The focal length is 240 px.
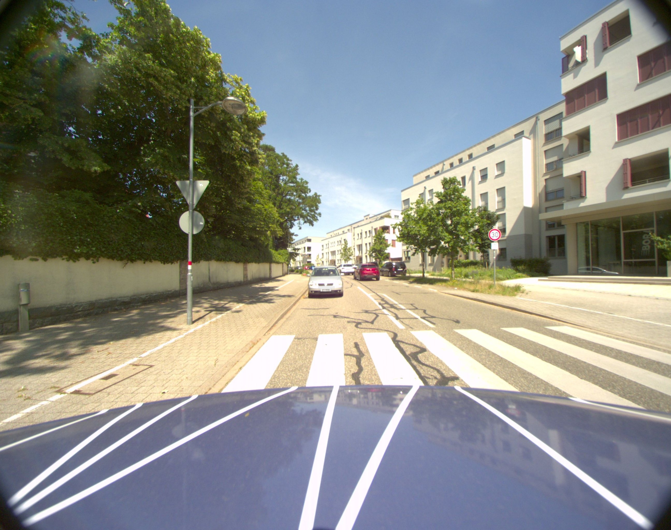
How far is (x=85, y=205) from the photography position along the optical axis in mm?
6305

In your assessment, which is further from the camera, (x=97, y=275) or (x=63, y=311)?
(x=97, y=275)

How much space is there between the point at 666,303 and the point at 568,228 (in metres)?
10.4

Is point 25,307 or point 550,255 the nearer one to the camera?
point 25,307

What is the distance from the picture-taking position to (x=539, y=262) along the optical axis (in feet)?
63.2

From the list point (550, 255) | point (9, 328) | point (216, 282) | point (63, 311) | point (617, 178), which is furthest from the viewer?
point (550, 255)

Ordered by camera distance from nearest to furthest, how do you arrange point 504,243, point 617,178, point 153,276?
point 153,276
point 617,178
point 504,243

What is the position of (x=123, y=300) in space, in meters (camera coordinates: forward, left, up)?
(7.60, 6.88, -1.07)

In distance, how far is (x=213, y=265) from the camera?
1232cm

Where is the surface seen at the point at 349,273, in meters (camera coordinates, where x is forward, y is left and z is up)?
(31.21, -1.69, -0.83)

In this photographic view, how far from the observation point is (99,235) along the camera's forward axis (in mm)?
6627

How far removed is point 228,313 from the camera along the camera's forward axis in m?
7.62

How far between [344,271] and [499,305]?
23.0m

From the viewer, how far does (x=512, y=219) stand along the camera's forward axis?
2479cm

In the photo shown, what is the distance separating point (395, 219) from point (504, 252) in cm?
2719

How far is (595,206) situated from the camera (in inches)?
537

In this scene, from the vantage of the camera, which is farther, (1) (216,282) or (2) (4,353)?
(1) (216,282)

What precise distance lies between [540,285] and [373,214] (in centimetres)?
4896

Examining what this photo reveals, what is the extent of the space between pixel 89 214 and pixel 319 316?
699cm

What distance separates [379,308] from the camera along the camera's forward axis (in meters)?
8.50

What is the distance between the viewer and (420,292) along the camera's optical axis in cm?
1251

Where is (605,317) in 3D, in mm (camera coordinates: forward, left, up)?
(6212, -7083, -1317)

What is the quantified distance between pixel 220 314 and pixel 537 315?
938 centimetres
